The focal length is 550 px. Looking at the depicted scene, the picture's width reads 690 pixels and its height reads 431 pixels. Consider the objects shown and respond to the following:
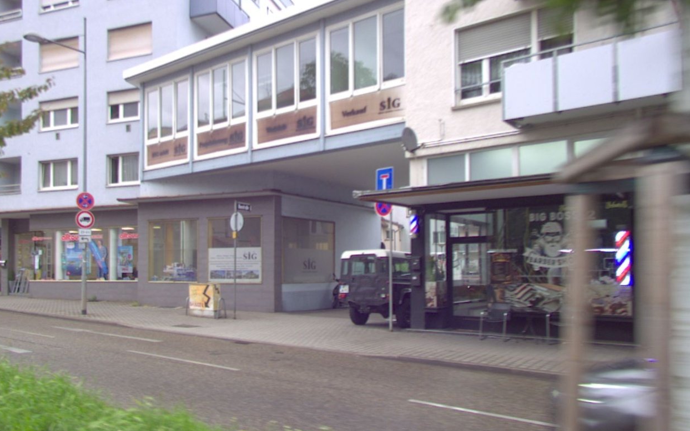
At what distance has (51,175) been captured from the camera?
971 inches

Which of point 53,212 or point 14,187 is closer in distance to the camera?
point 53,212

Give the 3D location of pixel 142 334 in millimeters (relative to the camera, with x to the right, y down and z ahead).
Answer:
(-5277, 3010, 13814)

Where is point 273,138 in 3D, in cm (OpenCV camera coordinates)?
(-229, -237, 1762)

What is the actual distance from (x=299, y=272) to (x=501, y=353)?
1089 centimetres

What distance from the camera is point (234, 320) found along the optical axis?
17.0m

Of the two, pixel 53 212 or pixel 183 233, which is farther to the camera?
pixel 53 212

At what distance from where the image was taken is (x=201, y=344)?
11.9 metres

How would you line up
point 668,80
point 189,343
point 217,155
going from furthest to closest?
point 217,155
point 189,343
point 668,80

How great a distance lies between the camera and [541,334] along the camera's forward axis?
1254cm

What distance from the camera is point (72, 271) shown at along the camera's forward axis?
78.5 ft

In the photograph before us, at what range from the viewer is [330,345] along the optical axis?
464 inches

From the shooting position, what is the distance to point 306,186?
21309 mm

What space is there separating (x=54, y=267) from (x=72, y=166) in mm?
7517

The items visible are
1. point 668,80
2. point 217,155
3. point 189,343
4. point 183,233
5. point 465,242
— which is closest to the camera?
point 668,80

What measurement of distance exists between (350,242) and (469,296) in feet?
27.2

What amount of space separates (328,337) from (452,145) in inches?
209

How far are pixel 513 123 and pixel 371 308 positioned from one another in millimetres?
5589

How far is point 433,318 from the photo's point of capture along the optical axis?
13.9 m

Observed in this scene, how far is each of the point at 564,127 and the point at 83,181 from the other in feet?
65.7

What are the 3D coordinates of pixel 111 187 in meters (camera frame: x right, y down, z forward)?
(-10.34, -1.25, 23.68)

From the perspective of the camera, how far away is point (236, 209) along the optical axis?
65.4 ft
